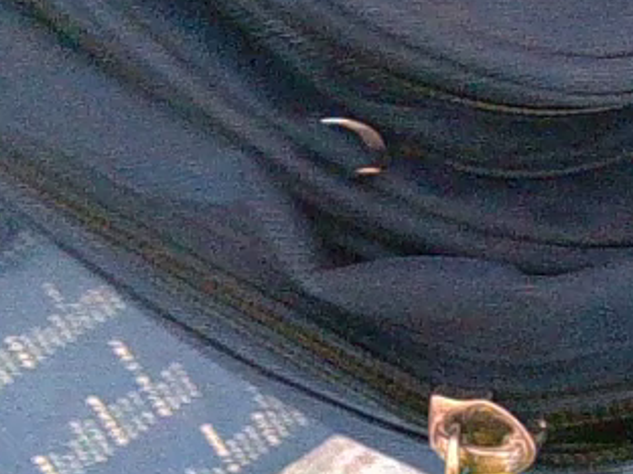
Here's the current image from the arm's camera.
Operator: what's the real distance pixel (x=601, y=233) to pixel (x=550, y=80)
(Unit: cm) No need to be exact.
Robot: 2 centimetres
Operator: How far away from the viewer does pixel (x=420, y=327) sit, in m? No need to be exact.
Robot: 0.10 metres
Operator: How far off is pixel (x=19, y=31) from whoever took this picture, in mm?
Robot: 116 millimetres
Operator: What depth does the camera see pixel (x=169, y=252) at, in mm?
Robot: 109 millimetres
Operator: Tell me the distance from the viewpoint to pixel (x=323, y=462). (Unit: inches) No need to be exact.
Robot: 10 inches
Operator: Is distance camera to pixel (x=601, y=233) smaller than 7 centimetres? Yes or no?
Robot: no
